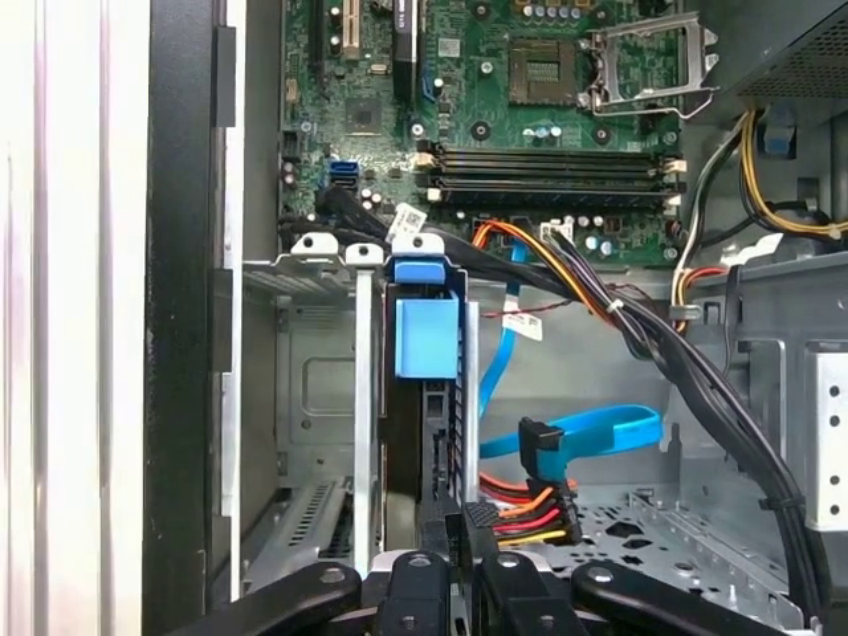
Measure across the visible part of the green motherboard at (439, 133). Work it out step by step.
Actual size ≈ 24.0 cm
Edge pixels: (281, 133), (677, 133)
Size in the image = 677 - 281 = 396 px
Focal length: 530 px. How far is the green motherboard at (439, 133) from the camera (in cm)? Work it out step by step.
Depth = focal length × actual size / size in the image = 530 × 24.0 / 396 = 32.1 cm
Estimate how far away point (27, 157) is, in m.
0.33
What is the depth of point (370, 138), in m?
0.32
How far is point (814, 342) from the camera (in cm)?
21.8
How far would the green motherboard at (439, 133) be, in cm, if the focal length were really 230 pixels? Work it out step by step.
Depth = focal length × actual size / size in the image = 230 × 24.0 / 396 = 13.9 cm
